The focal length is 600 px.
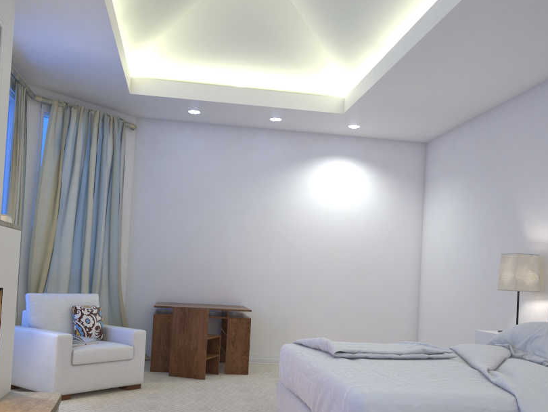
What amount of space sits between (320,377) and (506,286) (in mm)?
2311

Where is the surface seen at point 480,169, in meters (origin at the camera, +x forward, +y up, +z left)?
(5.50, 0.32, -1.87)

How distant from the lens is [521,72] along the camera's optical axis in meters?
4.51

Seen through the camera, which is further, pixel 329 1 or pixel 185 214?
pixel 185 214

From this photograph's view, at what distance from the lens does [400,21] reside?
14.6 ft

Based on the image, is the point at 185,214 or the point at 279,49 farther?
the point at 185,214

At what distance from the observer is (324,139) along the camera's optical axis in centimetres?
661

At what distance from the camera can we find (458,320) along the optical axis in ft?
18.5

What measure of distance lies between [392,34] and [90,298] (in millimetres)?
3104

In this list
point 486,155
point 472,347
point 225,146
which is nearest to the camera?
point 472,347

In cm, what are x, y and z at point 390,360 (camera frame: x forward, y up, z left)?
(300, -78, -59)

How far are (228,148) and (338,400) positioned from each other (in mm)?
4417

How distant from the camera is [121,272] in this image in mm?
6070

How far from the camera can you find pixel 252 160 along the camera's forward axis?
21.2ft

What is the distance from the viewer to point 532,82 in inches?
185

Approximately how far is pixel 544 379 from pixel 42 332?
10.4 ft

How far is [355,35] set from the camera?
497 centimetres

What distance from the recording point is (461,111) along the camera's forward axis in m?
5.54

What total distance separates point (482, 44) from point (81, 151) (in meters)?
3.57

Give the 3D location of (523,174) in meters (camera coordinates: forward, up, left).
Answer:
(4.80, 0.24, -1.97)

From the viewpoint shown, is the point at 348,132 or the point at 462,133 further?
the point at 348,132

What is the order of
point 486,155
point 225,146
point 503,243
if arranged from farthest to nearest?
1. point 225,146
2. point 486,155
3. point 503,243

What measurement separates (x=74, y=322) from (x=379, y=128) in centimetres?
357
